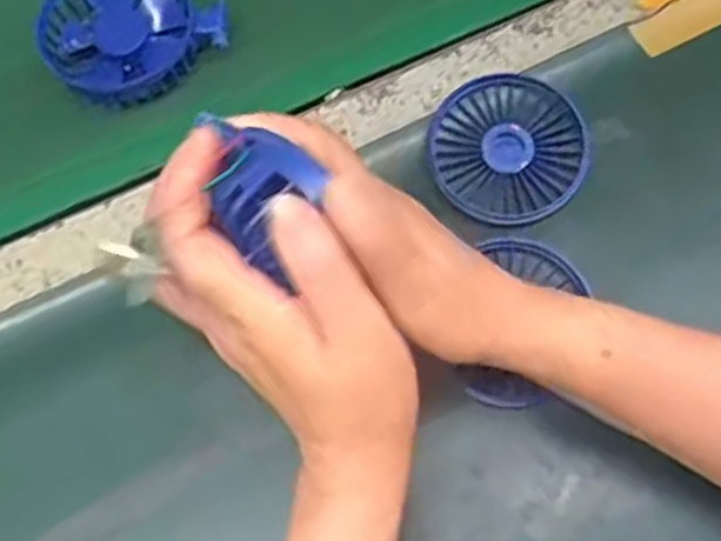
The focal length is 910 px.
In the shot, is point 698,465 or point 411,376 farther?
point 698,465

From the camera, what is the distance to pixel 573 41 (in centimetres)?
53.1

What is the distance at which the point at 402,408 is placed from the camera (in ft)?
1.172

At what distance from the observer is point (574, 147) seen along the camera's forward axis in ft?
1.652

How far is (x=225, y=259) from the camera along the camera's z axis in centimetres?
33.7

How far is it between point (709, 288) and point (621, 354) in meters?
0.196

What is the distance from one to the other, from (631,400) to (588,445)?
0.268ft

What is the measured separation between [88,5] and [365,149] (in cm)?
18.6

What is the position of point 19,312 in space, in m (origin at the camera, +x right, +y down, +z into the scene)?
(-0.180, 0.022, 0.502)

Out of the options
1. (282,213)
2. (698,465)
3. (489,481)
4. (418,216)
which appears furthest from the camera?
(489,481)

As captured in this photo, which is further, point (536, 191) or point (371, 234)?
point (536, 191)

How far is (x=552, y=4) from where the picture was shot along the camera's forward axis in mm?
535

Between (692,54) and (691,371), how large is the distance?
0.221 m

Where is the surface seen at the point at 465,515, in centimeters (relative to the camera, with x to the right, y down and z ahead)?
(5.4, 12.4, 46.8)

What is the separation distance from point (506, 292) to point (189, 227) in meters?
0.135

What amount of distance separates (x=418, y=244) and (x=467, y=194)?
146 mm

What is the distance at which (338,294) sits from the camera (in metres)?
0.341

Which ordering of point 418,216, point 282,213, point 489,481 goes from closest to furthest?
point 282,213
point 418,216
point 489,481

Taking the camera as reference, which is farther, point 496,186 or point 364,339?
point 496,186

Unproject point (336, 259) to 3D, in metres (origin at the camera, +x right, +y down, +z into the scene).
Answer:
(-0.009, -0.004, 0.341)

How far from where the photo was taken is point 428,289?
1.193 ft

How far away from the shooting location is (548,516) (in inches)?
18.35

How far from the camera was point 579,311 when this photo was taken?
382mm
